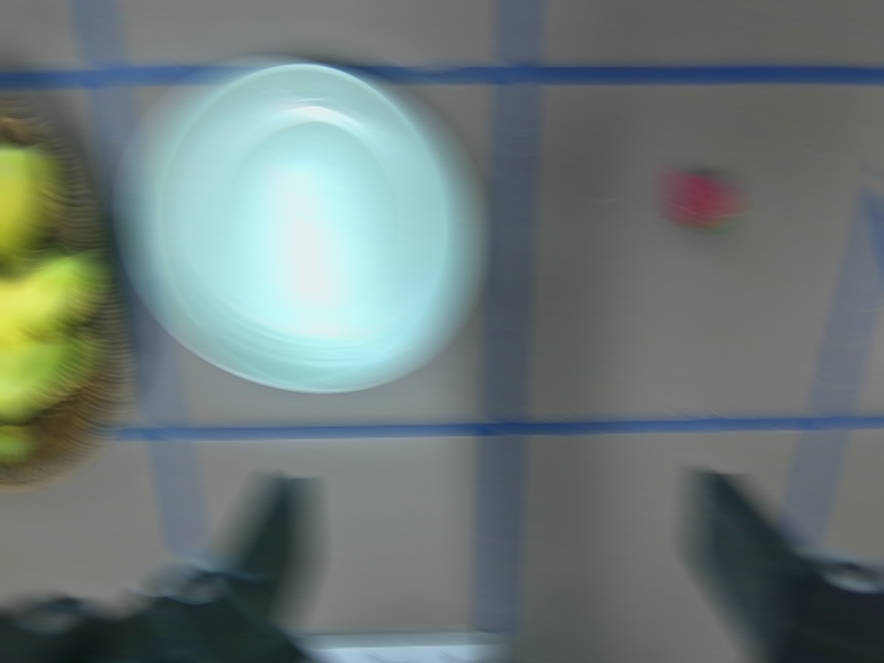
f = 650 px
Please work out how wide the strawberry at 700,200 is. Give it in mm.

32mm

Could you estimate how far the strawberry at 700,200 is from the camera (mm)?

384mm

